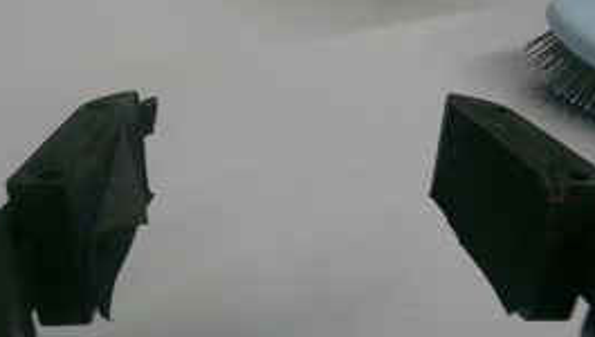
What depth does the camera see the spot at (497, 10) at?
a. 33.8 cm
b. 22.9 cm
a.
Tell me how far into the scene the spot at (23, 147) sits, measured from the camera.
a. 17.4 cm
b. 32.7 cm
a.
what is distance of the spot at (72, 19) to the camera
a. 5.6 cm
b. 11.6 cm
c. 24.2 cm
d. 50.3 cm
c.
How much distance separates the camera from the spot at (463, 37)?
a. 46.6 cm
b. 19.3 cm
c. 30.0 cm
c.
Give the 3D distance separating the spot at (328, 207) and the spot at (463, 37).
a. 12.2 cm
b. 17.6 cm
b.
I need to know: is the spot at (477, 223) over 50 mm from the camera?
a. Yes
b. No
a.
